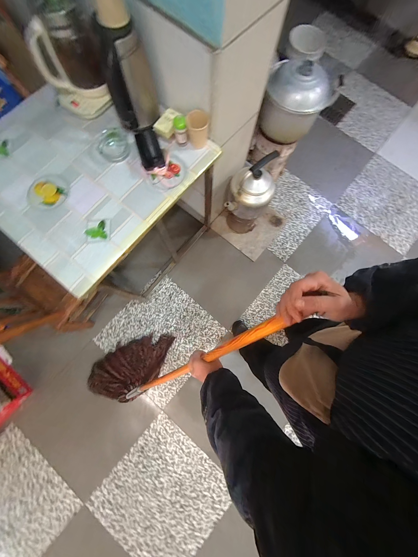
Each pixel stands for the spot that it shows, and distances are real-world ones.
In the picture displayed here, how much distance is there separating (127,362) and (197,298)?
559 millimetres

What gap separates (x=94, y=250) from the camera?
24.06 inches

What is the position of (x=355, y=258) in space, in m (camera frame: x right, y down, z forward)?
(0.988, -0.134, 1.296)

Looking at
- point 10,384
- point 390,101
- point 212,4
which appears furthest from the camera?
point 390,101

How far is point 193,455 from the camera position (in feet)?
3.463

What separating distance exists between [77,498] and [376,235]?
2384 millimetres

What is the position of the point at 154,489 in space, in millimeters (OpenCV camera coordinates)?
(-289, 1123, 1026)

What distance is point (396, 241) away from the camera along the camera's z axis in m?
1.319

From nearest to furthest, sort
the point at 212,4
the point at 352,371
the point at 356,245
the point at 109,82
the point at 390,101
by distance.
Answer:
1. the point at 352,371
2. the point at 212,4
3. the point at 109,82
4. the point at 356,245
5. the point at 390,101

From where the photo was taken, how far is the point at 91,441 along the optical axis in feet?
3.859

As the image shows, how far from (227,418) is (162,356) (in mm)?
899

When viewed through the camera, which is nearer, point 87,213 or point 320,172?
point 87,213

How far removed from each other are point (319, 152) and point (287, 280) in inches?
38.60

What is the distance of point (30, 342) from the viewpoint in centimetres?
115.6

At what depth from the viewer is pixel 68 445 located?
43.59 inches

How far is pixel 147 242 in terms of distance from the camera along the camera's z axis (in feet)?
4.008

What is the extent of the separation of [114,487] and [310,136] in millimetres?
2515

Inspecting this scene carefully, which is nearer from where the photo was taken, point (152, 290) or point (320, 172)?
point (152, 290)

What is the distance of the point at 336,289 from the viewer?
0.270 metres

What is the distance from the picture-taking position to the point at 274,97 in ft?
2.792

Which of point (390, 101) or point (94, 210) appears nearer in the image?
point (94, 210)

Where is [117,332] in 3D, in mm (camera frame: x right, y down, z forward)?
(-563, 329, 1180)

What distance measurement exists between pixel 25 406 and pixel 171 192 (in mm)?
1389
